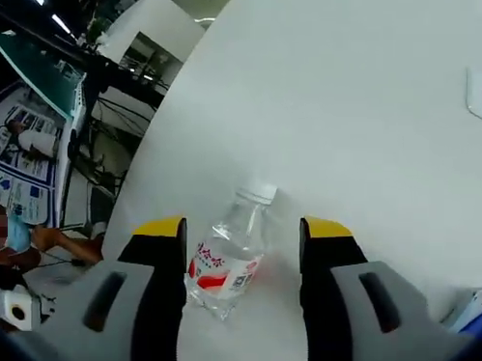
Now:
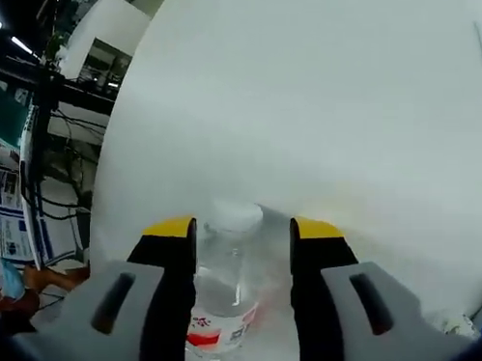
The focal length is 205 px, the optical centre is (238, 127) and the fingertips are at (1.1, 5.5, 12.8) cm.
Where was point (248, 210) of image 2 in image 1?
[267, 186]
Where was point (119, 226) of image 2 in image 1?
[146, 202]
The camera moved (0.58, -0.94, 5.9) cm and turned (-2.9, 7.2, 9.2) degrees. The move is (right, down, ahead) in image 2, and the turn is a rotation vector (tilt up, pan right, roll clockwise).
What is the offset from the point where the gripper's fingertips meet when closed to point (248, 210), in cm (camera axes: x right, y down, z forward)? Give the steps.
In image 1: (267, 186)
Lens distortion: too large to triangulate
Depth by eye ≈ 14.1 cm
Right of the camera ≈ 0.7 cm
Down from the camera ≈ 6.1 cm
Offset = (right, down, depth) - fingertips = (0.7, 6.1, 14.1) - (1.1, 5.5, 12.8) = (-0.4, 0.6, 1.3) cm
Would closing now pinch that exact spot? maybe
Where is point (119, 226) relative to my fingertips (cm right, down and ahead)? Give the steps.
In image 1: (146, 202)
Lens distortion: too large to triangulate
Depth by eye ≈ 22.9 cm
Right of the camera ≈ -17.0 cm
Down from the camera ≈ 14.1 cm
Offset = (right, down, depth) - fingertips = (-17.0, 14.1, 22.9) - (1.1, 5.5, 12.8) = (-18.1, 8.6, 10.1) cm
Would closing now pinch that exact spot? no
